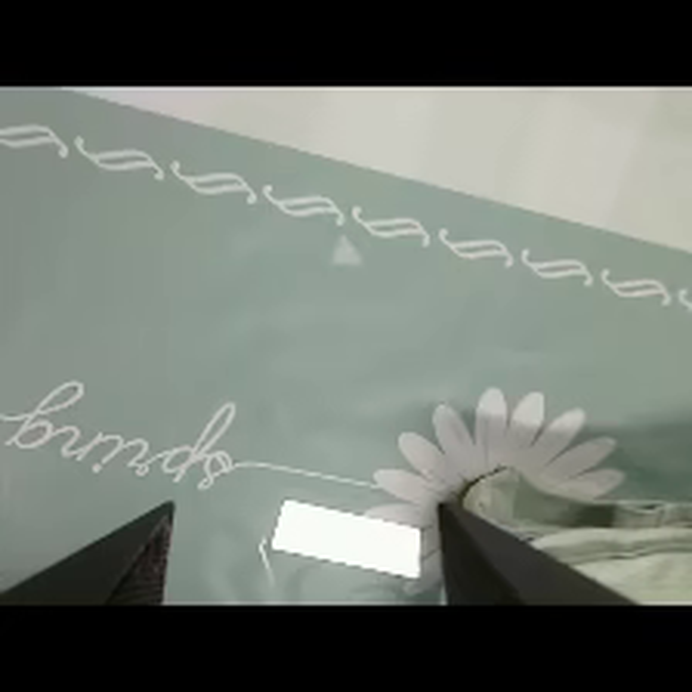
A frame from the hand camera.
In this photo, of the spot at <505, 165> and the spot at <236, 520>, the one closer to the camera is the spot at <505, 165>.
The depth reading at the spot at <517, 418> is 32.0 cm.
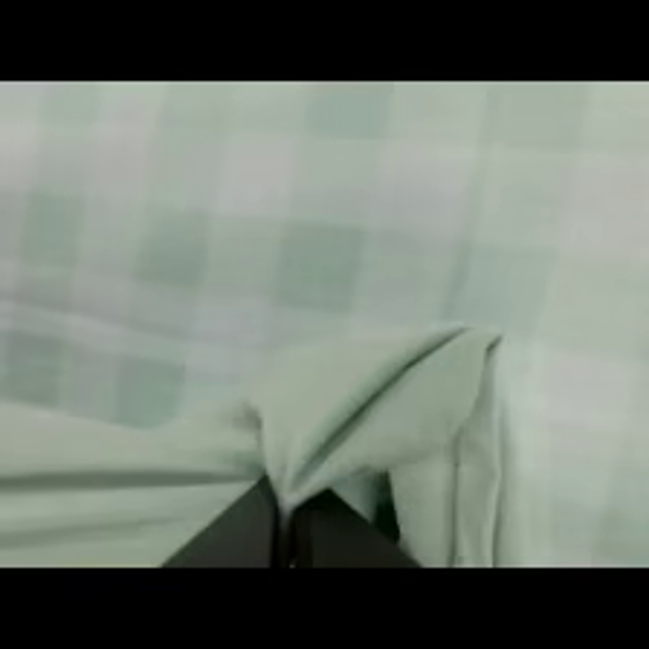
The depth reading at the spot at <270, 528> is 15.3 cm.
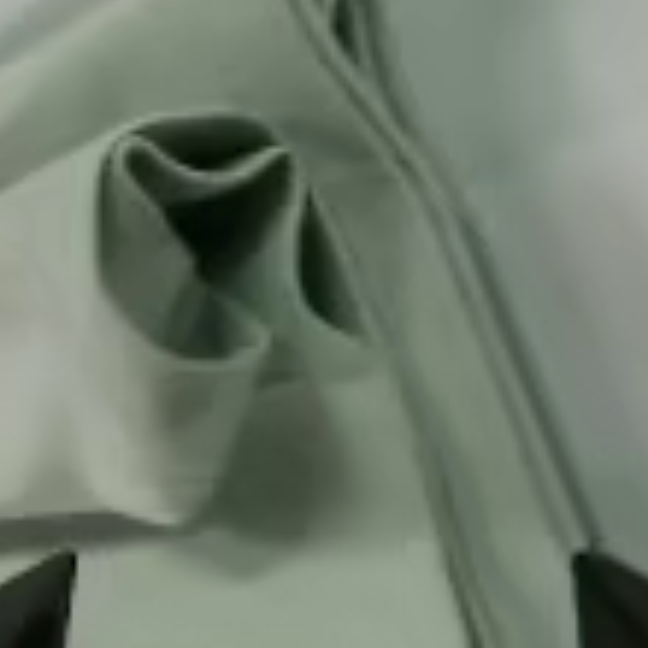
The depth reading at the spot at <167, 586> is 22.9 cm.
